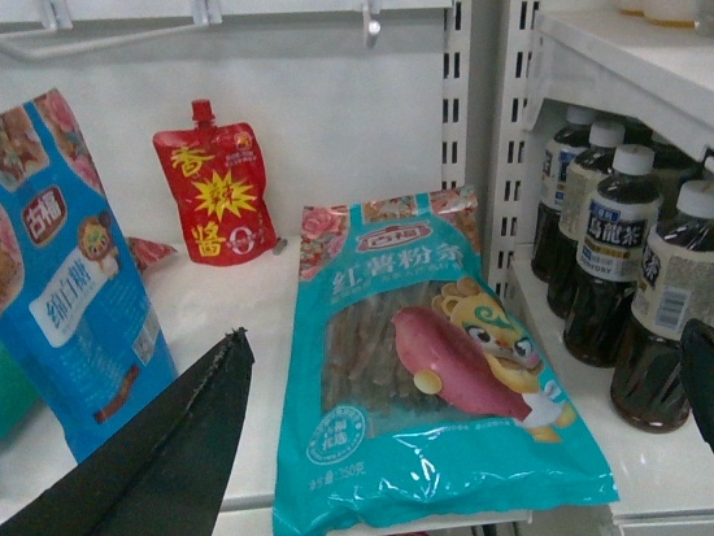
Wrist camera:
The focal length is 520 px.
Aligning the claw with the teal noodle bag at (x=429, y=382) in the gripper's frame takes 3 mm to the right and 191 mm down.
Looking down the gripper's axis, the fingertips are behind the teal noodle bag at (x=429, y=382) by 176 mm.
